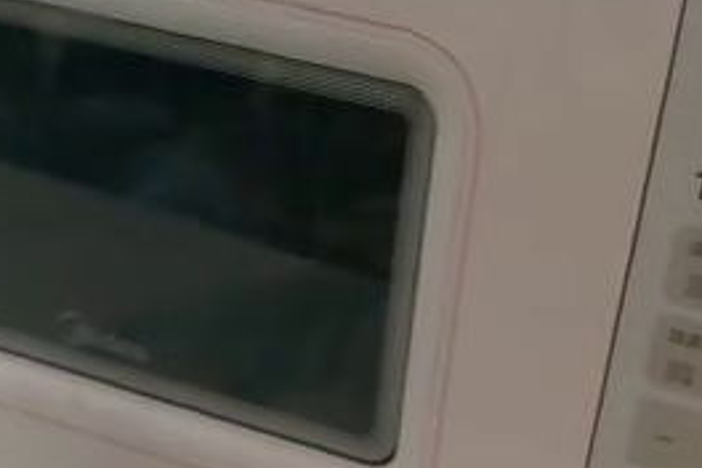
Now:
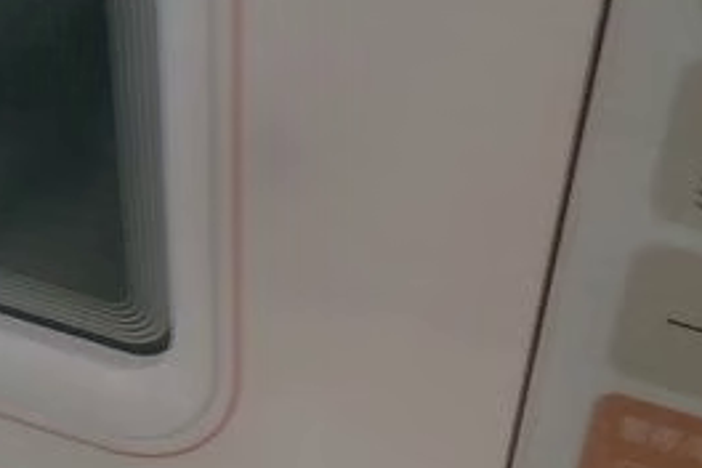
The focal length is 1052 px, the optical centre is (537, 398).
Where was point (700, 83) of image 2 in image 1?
[664, 324]
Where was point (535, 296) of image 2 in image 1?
[591, 424]
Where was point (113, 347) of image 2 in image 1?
[360, 462]
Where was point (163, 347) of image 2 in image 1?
[389, 460]
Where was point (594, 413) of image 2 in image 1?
out of view
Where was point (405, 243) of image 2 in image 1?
[528, 399]
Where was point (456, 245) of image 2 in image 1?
[553, 400]
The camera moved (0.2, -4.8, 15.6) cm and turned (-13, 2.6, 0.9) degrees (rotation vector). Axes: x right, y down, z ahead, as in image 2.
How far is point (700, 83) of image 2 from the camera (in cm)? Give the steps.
Match in image 1: (664, 324)
Lens distortion: small
Corrected for the turn = (664, 324) rotated by (13, -2.6, -0.9) degrees = (617, 75)
Shift in x = 617 − 700 = -83 px
Pixels from centre = 617 − 537 = 80 px
Depth = (focal length × move right − pixels from centre × move ahead) / shift = (1052 × 0.2 − 80 × 15.6) / (-83) = (210.4 − 1248) / (-83) = -1037.6 / (-83) = 12.5 cm
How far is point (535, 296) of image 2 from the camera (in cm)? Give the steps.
Match in image 1: (591, 424)
Lens distortion: small
Corrected for the turn = (591, 424) rotated by (13, -2.6, -0.9) degrees = (542, 182)
Shift in y = 182 − 296 = -114 px
Pixels from centre = 182 − 398 = -216 px
Depth = (focal length × move down − pixels from centre × move ahead) / shift = (1052 × (-4.8) − (-216) × 15.6) / (-114) = (-5049.6 − (-3369.6)) / (-114) = -1680 / (-114) = 14.7 cm
